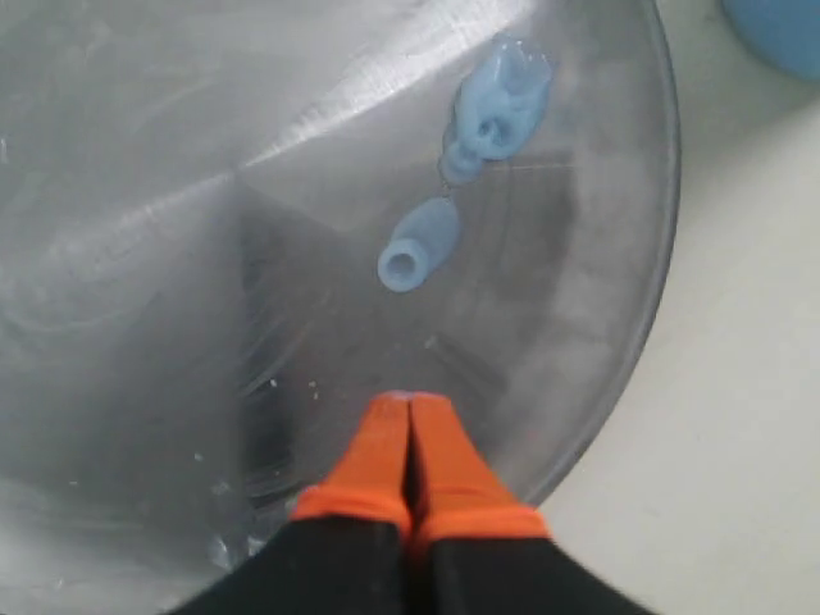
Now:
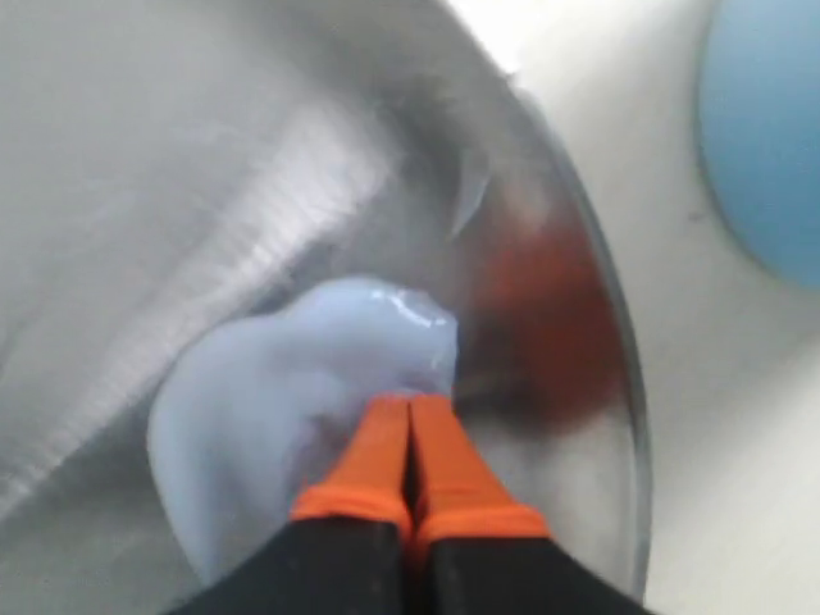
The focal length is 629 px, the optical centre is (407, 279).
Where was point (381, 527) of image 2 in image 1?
on the gripper
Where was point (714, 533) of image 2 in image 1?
[720, 244]
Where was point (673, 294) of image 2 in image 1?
[694, 65]
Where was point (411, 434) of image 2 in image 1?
on the gripper
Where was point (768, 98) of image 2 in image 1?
out of view
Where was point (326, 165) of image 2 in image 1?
out of view
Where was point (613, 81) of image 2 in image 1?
out of view
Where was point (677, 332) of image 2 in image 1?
[696, 93]
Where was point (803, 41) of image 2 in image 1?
out of view
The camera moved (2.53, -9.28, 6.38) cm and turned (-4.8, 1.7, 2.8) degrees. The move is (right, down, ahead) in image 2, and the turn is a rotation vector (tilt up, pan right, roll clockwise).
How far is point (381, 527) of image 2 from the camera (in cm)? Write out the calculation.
Match in image 1: it moves with the camera, so can't triangulate
Estimated depth ≈ 7.5 cm
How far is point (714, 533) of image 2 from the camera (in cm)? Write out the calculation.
Match in image 1: (720, 244)
Lens distortion: small
With the camera's turn undone = (720, 244) rotated by (4.8, -1.7, -2.8) degrees = (696, 177)
Disparity in y = 177 - 533 = -356 px
Pixels from centre = 177 - 279 = -102 px
Depth = (focal length · move down - pixels from centre · move ahead) / disparity = (629 · (-9.28) - (-102) · 6.38) / (-356) = (-5837.12 - (-650.76)) / (-356) = -5186.36 / (-356) = 14.6 cm
